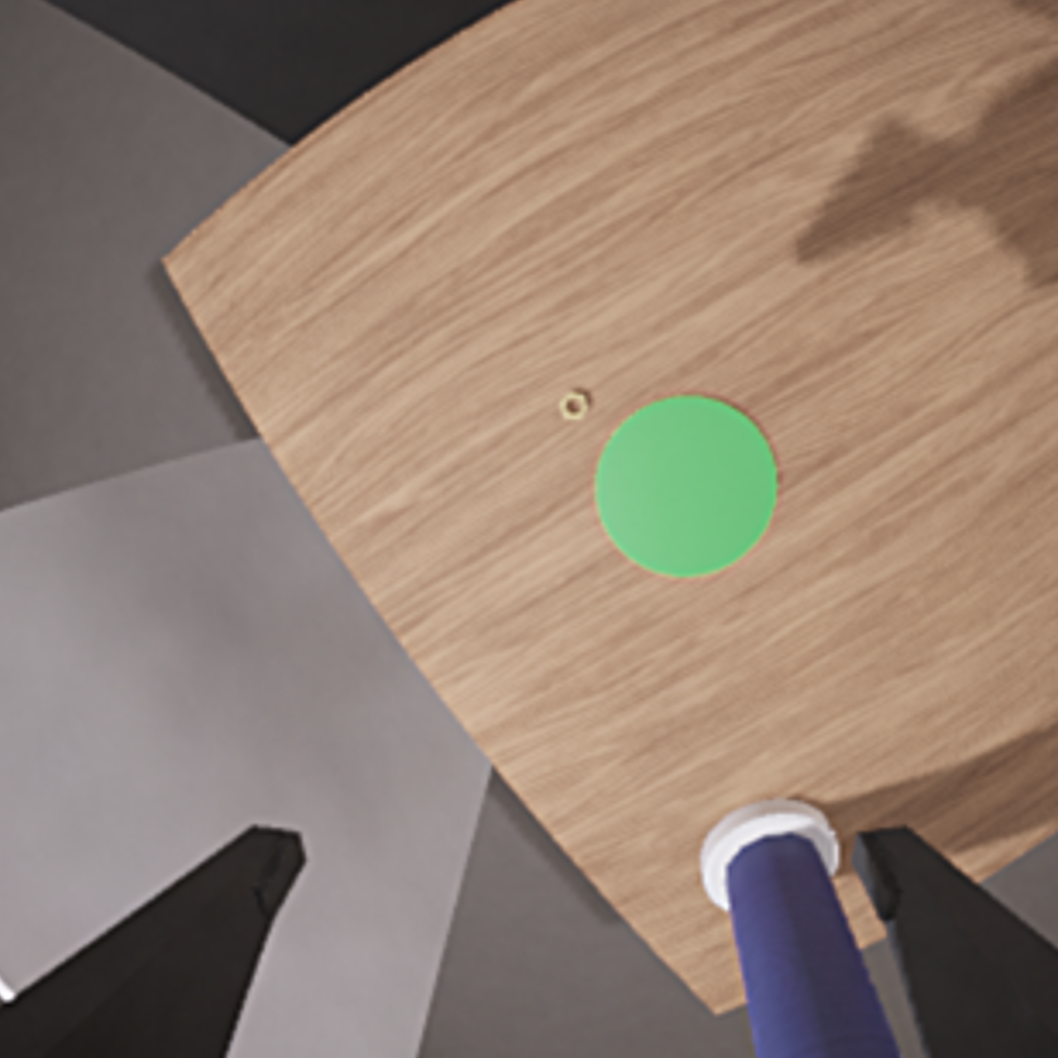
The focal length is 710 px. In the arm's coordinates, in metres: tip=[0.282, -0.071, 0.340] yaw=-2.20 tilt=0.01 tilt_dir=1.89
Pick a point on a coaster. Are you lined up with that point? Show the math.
Coaster: pixel (685, 486)
Going straight down, the gripper lands at: (596, 503)
Error right in the picture ≈ 0.047 m
Error up in the picture ≈ 0.009 m
Picture right, in the arm's axes = (cos(yaw), sin(yaw)) = (cos(-2.20), sin(-2.20)) = (-0.589, -0.808)
Picture up, in the arm's axes = (-sin(yaw), cos(yaw)) = (0.808, -0.589)
Move = error right × picture right + error up × picture up = 0.047 × (-0.589, -0.808) + 0.009 × (0.808, -0.589) = (-0.020, -0.043) m
Goal = tip + move = (0.282, -0.071) + (-0.020, -0.043) = (0.262, -0.114) m
Length of the move = √((-0.020)² + (-0.043)²) = 0.047 m
Lined up (within 0.02 m)? 0.047 ≥ 0.02, so no
